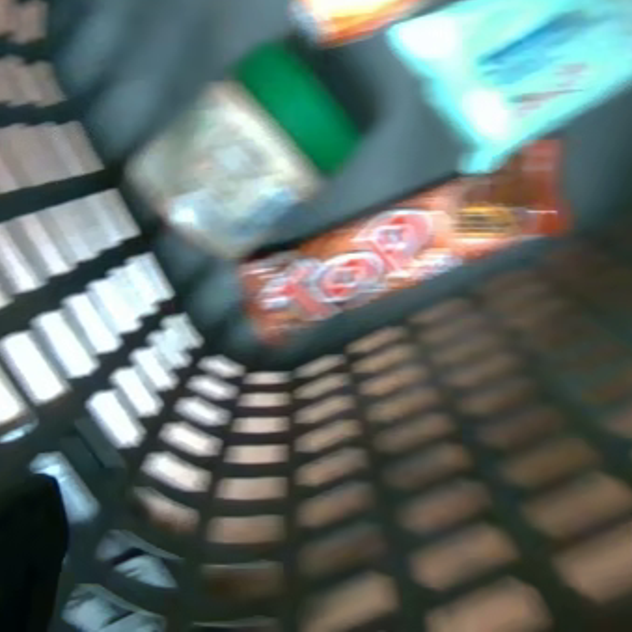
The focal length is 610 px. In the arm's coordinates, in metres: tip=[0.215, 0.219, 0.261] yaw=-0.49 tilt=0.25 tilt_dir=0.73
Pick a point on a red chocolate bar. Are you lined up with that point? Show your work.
Red chocolate bar: pixel (489, 211)
Spot straight below the gripper: (306, 266)
Offset right in the image: about 0.095 m
Offset up in the image: about 0.029 m
Image right, in the arm's axes = (cos(yaw), sin(yaw)) = (cos(-0.49), sin(-0.49)) = (0.882, -0.471)
Image up, in the arm's axes = (-sin(yaw), cos(yaw)) = (0.471, 0.882)
Move = offset right * image right + offset up * image up = 0.095 * (0.882, -0.471) + 0.029 * (0.471, 0.882) = (0.097, -0.019) m
New position = tip + move = (0.215, 0.219) + (0.097, -0.019) = (0.312, 0.200) m
Distance to move = sqrt(0.097^2 + (-0.019)^2) = 0.099 m
Lined up (within 0.02 m)? 0.099 >= 0.02, so no
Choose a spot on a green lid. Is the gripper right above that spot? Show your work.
Green lid: pixel (274, 73)
Spot straight below the gripper: (306, 266)
Offset right in the image: about -0.014 m
Offset up in the image: about 0.089 m
Image right, in the arm's axes = (cos(yaw), sin(yaw)) = (cos(-0.49), sin(-0.49)) = (0.882, -0.471)
Image up, in the arm's axes = (-sin(yaw), cos(yaw)) = (0.471, 0.882)
Move = offset right * image right + offset up * image up = -0.014 * (0.882, -0.471) + 0.089 * (0.471, 0.882) = (0.030, 0.085) m
New position = tip + move = (0.215, 0.219) + (0.030, 0.085) = (0.245, 0.304) m
Distance to move = sqrt(0.030^2 + 0.085^2) = 0.090 m
Lined up (within 0.02 m)? 0.090 >= 0.02, so no
